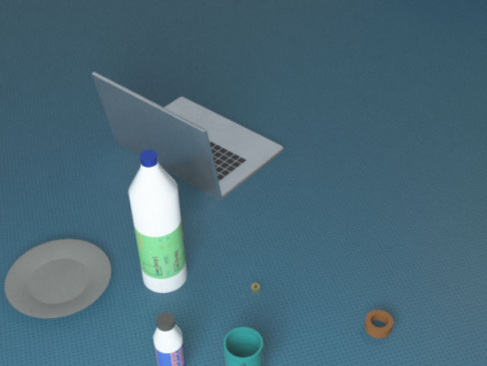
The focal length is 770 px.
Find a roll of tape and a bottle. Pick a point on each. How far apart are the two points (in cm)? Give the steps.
Roll of tape: at (377, 330), depth ≈ 139.7 cm
Bottle: at (168, 341), depth ≈ 127.6 cm
Difference in the image plane ≈ 37.0 cm
Depth difference = 139.7 − 127.6 = 12.1 cm
Distance = √(difference in the image plane² + depth difference²) = √(37.0² + 12.1²) = 38.9 cm
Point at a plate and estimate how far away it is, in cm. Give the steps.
Pixel: (58, 278)
Edges: (6, 295), (109, 261)
Size in the image = √((109 − 6)² + (295 − 261)²) = 108 px
Physical size ≈ 20.8 cm
Depth = focal length × physical size ÷ size in the image = 770 × 20.8 ÷ 108 = 148.3 cm
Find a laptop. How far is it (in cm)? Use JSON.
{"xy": [186, 139], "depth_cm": 160.5}
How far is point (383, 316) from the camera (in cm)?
142.5
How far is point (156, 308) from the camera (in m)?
1.473
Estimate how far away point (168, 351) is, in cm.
128.7
